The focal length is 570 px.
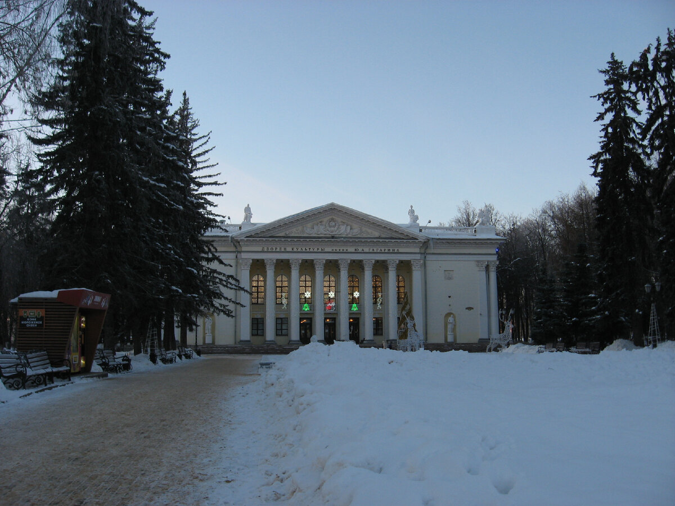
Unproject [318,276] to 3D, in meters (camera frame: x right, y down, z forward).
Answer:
(-1.75, 2.11, 51.03)

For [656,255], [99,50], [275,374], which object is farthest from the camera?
[656,255]

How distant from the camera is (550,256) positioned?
5612cm

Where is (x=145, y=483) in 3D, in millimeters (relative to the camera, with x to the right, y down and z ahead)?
(-1976, 2369, 5816)

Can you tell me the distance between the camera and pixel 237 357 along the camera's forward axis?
38438mm

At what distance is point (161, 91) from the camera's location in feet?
80.6

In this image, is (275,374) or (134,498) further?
(275,374)

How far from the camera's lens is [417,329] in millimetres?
50281

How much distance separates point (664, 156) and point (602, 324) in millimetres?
11097

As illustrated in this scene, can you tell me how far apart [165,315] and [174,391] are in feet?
43.1

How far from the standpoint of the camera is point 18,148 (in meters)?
14.8

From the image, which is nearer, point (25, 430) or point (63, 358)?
point (25, 430)

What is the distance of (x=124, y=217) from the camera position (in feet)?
66.1

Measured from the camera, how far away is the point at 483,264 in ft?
176

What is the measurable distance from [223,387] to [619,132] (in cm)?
2640

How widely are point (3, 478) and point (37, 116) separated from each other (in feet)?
29.9

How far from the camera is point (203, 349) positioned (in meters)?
46.7

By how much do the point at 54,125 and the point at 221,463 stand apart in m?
16.1

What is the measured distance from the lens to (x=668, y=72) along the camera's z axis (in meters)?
28.5

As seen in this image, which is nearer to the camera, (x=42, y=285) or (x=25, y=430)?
(x=25, y=430)

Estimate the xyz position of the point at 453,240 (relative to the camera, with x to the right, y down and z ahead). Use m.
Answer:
(10.90, -1.19, 53.34)

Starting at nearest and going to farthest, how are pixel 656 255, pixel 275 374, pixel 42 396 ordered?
pixel 42 396 < pixel 275 374 < pixel 656 255

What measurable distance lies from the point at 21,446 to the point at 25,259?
1512cm
